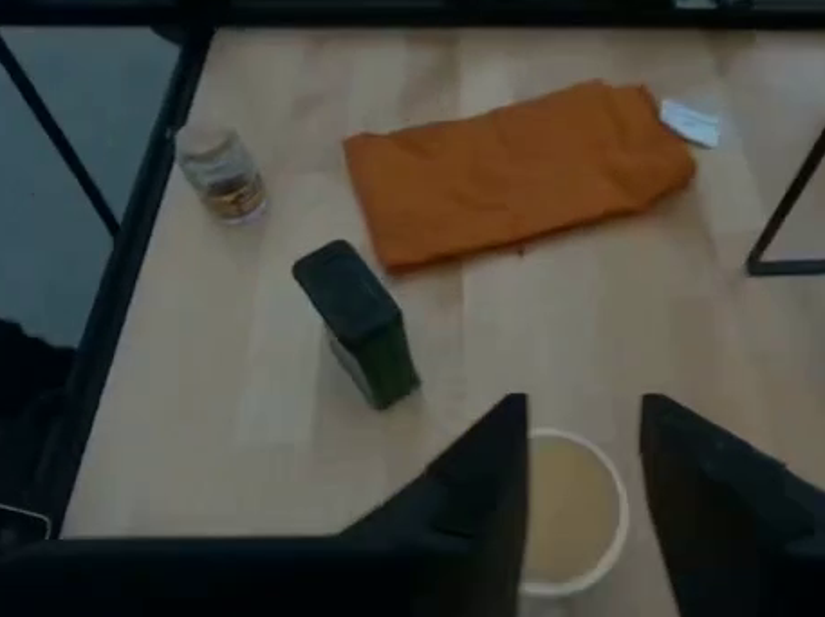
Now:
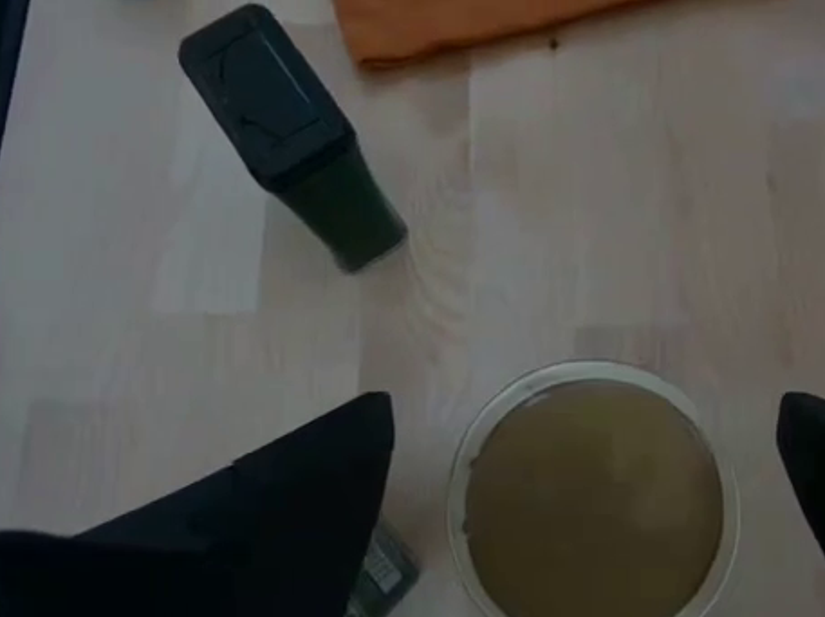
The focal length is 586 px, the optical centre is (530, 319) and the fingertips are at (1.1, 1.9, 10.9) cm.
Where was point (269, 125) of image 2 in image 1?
[349, 309]
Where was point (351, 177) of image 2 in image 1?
[396, 342]
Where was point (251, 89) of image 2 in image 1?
[339, 289]
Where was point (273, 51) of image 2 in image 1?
[353, 267]
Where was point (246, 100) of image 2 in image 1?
[336, 295]
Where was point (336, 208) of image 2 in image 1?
[383, 363]
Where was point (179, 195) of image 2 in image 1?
[255, 357]
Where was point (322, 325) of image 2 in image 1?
[358, 449]
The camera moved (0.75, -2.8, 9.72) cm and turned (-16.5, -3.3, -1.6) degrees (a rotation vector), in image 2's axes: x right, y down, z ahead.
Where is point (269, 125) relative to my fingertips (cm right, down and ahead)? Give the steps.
In image 1: (349, 309)
Lens distortion: small
Without the rotation = (349, 309) rotated by (16.5, 3.3, 1.6) degrees = (380, 131)
Disparity in x = 380 - 269 = 111 px
Pixels from centre = 380 - 530 = -150 px
Depth = (focal length × move right - pixels from centre × move ahead) / disparity = (586 × 0.75 - (-150) × 9.72) / 111 = (439.5 - (-1458)) / 111 = 1897.5 / 111 = 17.1 cm
Right of the camera = (x - centre x) × depth / focal length = (269 - 530) × 17.1 / 586 = -7.6 cm
Down from the camera = (y - centre y) × depth / focal length = (125 - 319) × 17.1 / 586 = -5.7 cm
From the fingertips = (right, down, depth) - fingertips = (-7.6, -5.7, 17.1) - (1.1, 1.9, 10.9) = (-8.7, -7.6, 6.2) cm
Between the fingers? no
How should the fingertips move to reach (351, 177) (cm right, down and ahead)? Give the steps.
In image 1: (396, 342)
Lens distortion: small
Without the rotation = (396, 342) rotated by (16.5, 3.3, 1.6) degrees = (429, 167)
Disparity in x = 429 - 351 = 78 px
Pixels from centre = 429 - 530 = -101 px
Depth = (focal length × move right - pixels from centre × move ahead) / disparity = (586 × 0.75 - (-101) × 9.72) / 78 = (439.5 - (-981.72)) / 78 = 1421.22 / 78 = 18.2 cm
Right of the camera = (x - centre x) × depth / focal length = (351 - 530) × 18.2 / 586 = -5.6 cm
Down from the camera = (y - centre y) × depth / focal length = (177 - 319) × 18.2 / 586 = -4.4 cm
From the fingertips = (right, down, depth) - fingertips = (-5.6, -4.4, 18.2) - (1.1, 1.9, 10.9) = (-6.7, -6.3, 7.3) cm
Between the fingers? no
